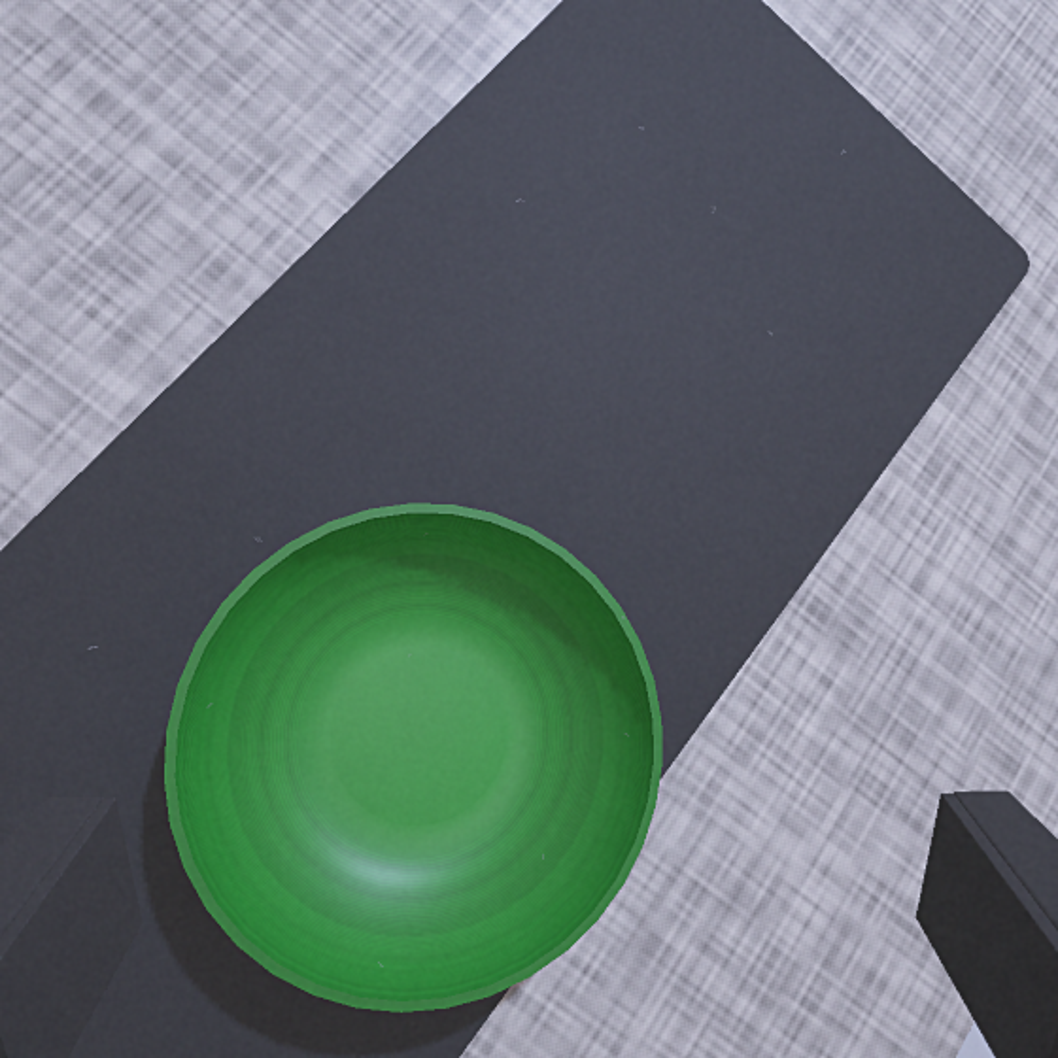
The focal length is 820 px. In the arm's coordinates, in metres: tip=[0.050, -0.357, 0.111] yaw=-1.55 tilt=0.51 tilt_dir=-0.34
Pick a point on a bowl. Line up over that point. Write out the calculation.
Bowl: pixel (412, 756)
Where the gripper would land: (424, 716)
Gap right in the picture: about -0.003 m
Gap up in the picture: about -0.014 m
Picture right, in the arm's axes = (cos(yaw), sin(yaw)) = (cos(-1.55), sin(-1.55)) = (0.021, -1.000)
Picture up, in the arm's axes = (-sin(yaw), cos(yaw)) = (1.000, 0.021)
Move = gap right * picture right + gap up * picture up = -0.003 * (0.021, -1.000) + (-0.014) * (1.000, 0.021) = (-0.014, 0.003) m
Target = tip + move = (0.050, -0.357) + (-0.014, 0.003) = (0.036, -0.354) m
Distance to move = sqrt((-0.014)^2 + 0.003^2) = 0.014 m
Lined up before moving (within 0.02 m)? 0.014 < 0.02, so yes
